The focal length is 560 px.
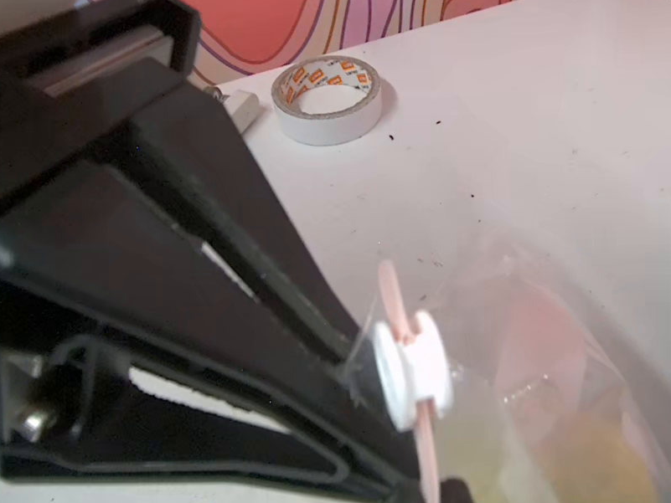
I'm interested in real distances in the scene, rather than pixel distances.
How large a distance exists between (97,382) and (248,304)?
3.6cm

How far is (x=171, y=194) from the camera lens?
11.2cm

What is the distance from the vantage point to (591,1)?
0.563 metres

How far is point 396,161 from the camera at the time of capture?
0.432 m

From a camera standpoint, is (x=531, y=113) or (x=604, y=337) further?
(x=531, y=113)

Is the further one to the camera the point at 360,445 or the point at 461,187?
the point at 461,187

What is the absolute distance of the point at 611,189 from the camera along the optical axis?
381mm

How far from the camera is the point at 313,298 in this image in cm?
11.1

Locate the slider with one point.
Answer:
(405, 373)

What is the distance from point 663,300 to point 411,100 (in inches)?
10.22

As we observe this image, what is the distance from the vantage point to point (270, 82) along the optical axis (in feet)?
1.721

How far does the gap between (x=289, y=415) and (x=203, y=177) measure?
44 millimetres

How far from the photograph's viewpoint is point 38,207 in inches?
3.66

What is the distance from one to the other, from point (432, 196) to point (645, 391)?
18.5 cm

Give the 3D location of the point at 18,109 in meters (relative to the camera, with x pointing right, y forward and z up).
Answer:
(-0.050, 0.100, 0.022)

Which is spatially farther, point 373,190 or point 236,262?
point 373,190

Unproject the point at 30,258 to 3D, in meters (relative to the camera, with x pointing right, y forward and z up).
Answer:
(-0.043, 0.091, 0.000)

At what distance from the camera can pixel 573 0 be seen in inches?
22.34
